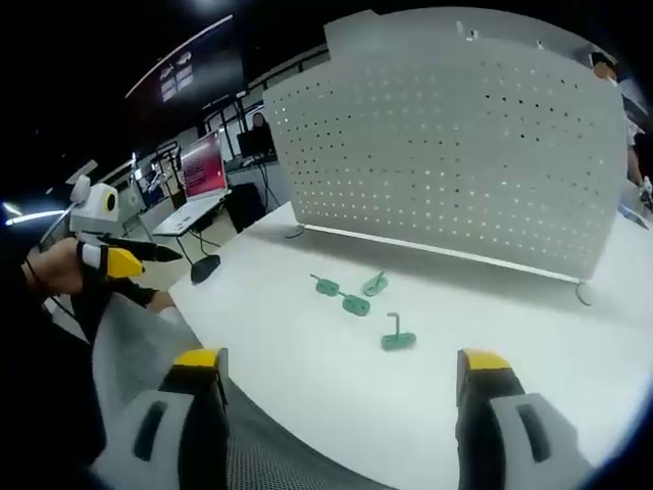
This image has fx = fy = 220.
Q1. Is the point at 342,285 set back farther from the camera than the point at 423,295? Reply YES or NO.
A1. YES

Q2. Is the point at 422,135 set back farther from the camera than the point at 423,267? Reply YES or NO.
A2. NO

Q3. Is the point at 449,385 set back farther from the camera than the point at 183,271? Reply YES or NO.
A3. NO

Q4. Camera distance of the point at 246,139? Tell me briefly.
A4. Somewhere near 246.0 centimetres.

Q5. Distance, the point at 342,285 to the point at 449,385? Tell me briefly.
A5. Roughly 23.6 centimetres.

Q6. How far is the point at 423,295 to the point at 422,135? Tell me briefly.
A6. 24.8 centimetres or so.

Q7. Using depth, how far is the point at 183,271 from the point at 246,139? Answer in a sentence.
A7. My estimate is 192.3 centimetres.

